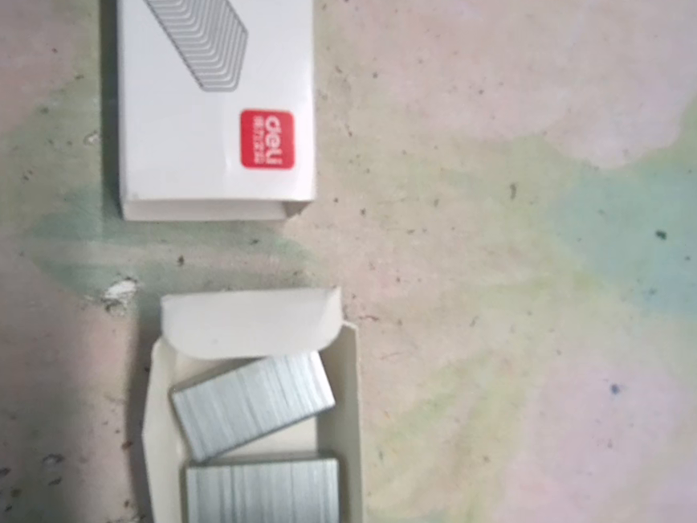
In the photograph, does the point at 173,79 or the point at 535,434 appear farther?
the point at 535,434

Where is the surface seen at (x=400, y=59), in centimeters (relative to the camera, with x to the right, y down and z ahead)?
(0.9, -3.5, 10.9)

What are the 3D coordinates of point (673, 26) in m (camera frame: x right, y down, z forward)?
(0.063, -0.042, 0.121)

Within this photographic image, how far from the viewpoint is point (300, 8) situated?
8.9cm

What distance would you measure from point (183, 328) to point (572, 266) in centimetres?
7.6

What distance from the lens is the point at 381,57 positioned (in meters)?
0.108

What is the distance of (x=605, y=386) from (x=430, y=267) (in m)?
0.041

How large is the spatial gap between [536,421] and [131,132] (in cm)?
8.8

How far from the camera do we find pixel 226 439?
0.091 m

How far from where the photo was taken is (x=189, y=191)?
82 millimetres

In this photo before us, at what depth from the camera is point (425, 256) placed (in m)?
0.106

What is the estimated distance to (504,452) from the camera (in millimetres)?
105

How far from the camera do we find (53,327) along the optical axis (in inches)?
3.58

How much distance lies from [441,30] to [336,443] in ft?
0.249

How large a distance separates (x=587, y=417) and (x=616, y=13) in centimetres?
7.4

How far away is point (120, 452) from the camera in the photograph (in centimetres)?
9.1

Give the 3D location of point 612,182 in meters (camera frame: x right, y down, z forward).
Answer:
(0.051, -0.013, 0.115)

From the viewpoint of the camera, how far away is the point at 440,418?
0.103 metres

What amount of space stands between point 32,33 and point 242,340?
6.6 centimetres

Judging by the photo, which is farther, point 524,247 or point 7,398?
point 524,247

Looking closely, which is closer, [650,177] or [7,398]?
[7,398]
